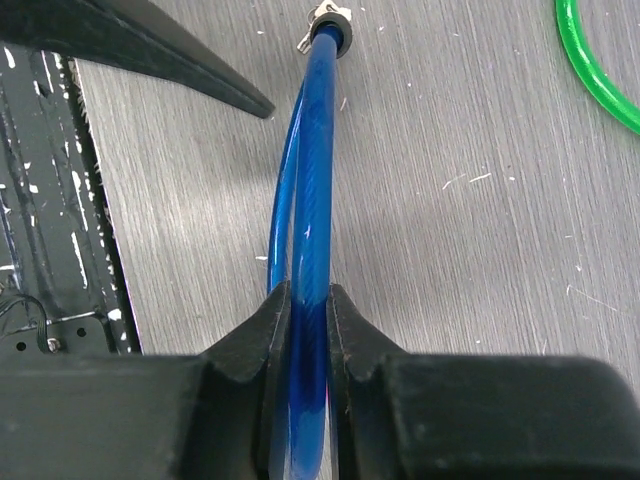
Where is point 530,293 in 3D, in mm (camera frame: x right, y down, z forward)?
(164, 37, 296)

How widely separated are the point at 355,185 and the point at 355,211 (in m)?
0.02

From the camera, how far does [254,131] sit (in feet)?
0.91

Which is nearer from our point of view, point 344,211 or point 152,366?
point 152,366

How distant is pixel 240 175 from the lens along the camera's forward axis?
277 millimetres

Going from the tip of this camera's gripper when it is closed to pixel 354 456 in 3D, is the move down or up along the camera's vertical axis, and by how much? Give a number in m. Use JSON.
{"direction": "down", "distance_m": 0.017}

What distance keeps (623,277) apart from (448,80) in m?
0.20

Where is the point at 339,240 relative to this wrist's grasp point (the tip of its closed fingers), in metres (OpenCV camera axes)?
(0.020, -0.021, 0.135)

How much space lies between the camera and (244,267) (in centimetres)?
28.0

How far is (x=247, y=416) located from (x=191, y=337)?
244 millimetres

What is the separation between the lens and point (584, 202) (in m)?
0.30

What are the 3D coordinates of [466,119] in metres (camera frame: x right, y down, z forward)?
(0.112, -0.092, 0.288)

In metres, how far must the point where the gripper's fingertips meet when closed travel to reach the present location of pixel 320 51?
0.10

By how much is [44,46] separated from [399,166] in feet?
0.75

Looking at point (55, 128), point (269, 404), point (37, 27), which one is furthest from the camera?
point (55, 128)

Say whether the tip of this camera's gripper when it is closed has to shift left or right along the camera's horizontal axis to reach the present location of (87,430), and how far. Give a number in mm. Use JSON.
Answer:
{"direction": "left", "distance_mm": 16}

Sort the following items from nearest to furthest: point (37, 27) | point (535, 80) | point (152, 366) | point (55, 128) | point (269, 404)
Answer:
point (152, 366) → point (269, 404) → point (37, 27) → point (55, 128) → point (535, 80)

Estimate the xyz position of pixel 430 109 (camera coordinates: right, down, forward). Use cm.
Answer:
(8.5, -9.9, 28.6)

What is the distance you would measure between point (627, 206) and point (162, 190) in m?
0.35

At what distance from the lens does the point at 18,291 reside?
26.5cm

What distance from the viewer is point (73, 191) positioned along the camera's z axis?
10.64 inches

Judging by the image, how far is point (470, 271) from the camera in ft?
0.96

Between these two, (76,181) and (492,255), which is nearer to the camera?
(76,181)

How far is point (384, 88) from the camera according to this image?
28.3 cm

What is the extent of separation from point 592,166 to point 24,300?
0.42 meters

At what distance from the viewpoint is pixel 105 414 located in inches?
1.23

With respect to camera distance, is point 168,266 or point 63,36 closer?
point 63,36
